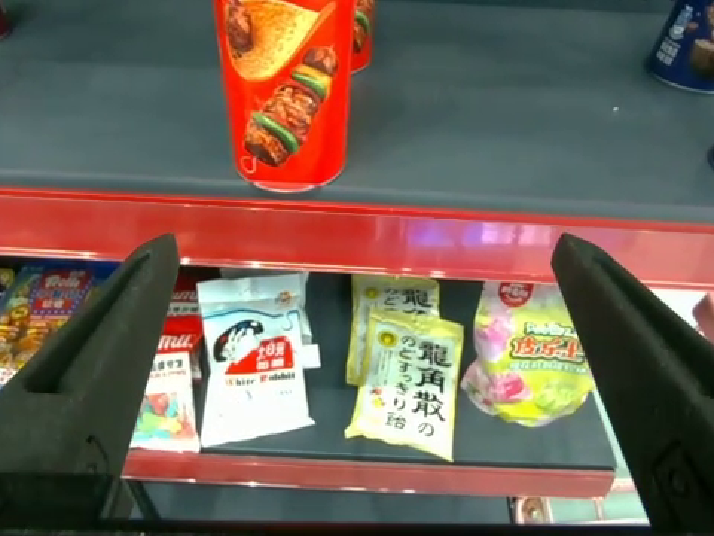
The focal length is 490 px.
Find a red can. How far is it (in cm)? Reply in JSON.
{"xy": [286, 37], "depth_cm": 20.6}
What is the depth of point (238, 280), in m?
0.683
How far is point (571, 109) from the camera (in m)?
0.351
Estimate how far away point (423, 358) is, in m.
0.660
